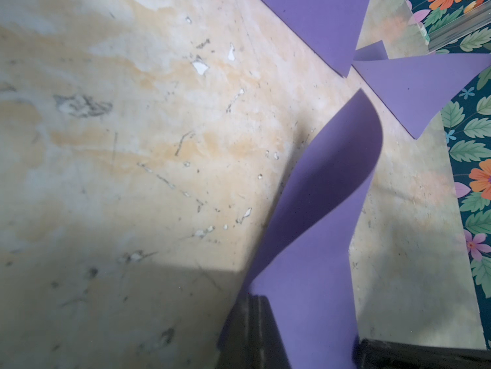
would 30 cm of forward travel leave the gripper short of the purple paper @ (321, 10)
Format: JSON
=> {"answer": false}
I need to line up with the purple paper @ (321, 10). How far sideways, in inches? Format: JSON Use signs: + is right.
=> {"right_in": 1.9}
